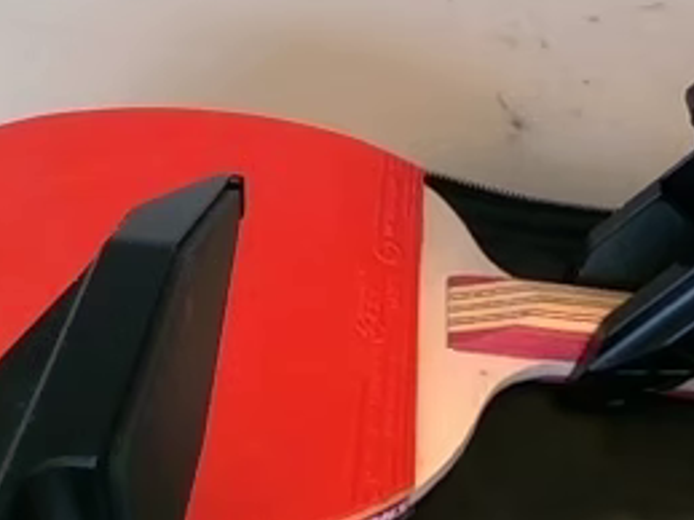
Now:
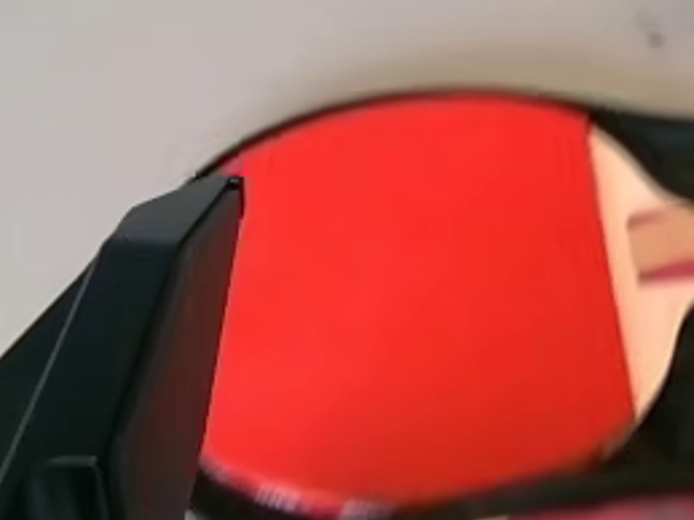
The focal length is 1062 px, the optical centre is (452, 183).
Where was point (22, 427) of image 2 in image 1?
on the gripper
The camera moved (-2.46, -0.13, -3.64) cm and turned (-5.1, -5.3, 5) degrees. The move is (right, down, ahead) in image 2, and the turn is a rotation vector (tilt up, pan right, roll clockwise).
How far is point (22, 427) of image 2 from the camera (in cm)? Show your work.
In image 1: it moves with the camera, so can't triangulate
Depth ≈ 8.0 cm
